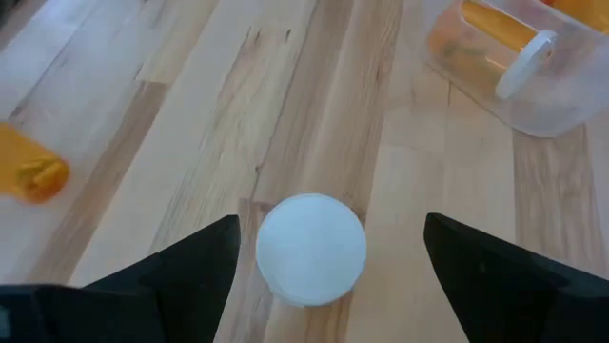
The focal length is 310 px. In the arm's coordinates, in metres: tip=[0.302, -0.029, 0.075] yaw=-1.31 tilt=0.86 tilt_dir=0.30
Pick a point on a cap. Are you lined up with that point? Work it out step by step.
Cap: at (311, 250)
Spot straight below the gripper: (334, 244)
Offset right in the image: about -0.009 m
Offset up in the image: about -0.003 m
Image right, in the arm's axes = (cos(yaw), sin(yaw)) = (cos(-1.31), sin(-1.31)) = (0.258, -0.966)
Image up, in the arm's axes = (-sin(yaw), cos(yaw)) = (0.966, 0.258)
Move = offset right * image right + offset up * image up = -0.009 * (0.258, -0.966) + (-0.003) * (0.966, 0.258) = (-0.005, 0.008) m
Goal = tip + move = (0.302, -0.029) + (-0.005, 0.008) = (0.297, -0.021) m
Distance to move = sqrt((-0.005)^2 + 0.008^2) = 0.009 m
Lined up (within 0.02 m)? 0.009 < 0.02, so yes
